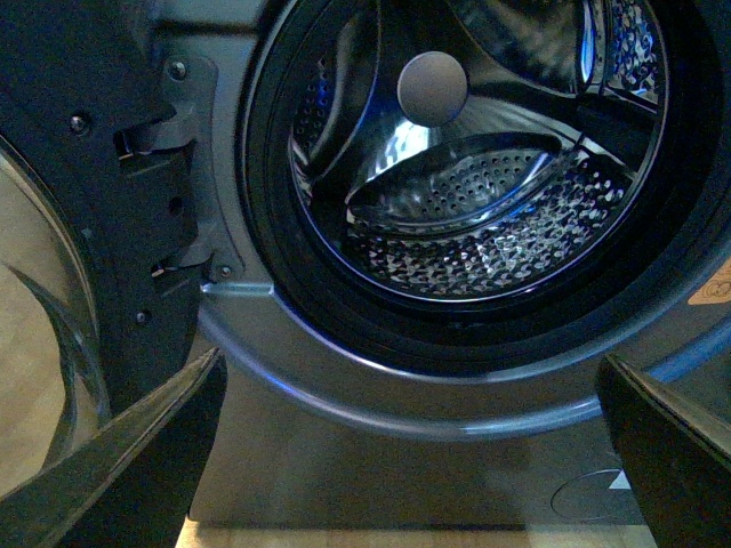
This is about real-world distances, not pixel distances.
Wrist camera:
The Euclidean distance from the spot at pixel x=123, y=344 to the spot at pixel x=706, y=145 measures 43cm.
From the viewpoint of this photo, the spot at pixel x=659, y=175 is 38cm away.
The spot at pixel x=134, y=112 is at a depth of 25cm.
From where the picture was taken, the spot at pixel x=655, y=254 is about 38cm away.
